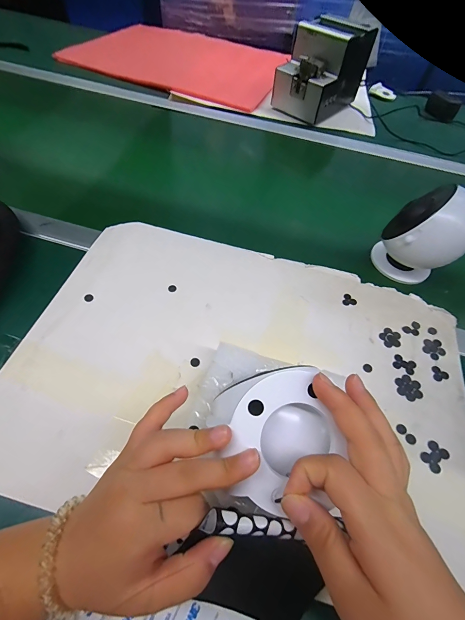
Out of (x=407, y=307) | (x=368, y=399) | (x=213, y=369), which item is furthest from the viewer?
(x=407, y=307)

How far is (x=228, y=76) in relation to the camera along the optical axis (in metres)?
0.799

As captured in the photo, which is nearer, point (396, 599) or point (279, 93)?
point (396, 599)

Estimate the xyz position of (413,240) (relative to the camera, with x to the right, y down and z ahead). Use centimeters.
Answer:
(22.3, -8.5, 36.8)

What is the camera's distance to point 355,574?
14.3 cm

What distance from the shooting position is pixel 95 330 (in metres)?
0.351

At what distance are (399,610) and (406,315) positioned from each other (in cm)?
32.6

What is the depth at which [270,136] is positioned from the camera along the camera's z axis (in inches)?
40.62

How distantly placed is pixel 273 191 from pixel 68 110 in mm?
705

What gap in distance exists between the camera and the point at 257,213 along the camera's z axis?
120.2 centimetres

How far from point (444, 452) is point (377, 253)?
0.904ft

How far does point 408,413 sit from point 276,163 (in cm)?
100.3

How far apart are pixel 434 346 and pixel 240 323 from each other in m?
0.240

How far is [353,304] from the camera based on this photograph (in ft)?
1.301

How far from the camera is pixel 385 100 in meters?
0.817

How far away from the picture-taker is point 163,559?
0.171 meters

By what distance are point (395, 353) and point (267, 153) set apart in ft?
3.096

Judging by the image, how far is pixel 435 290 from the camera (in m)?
0.887

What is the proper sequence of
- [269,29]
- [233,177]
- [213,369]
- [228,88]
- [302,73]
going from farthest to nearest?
[233,177] > [269,29] > [228,88] > [302,73] > [213,369]

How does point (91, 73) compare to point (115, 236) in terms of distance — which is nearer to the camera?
point (115, 236)

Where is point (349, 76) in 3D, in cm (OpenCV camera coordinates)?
(26.0, -51.8, 66.5)

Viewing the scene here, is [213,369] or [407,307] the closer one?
[213,369]

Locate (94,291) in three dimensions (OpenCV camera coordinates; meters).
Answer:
(-0.174, -0.024, 0.378)
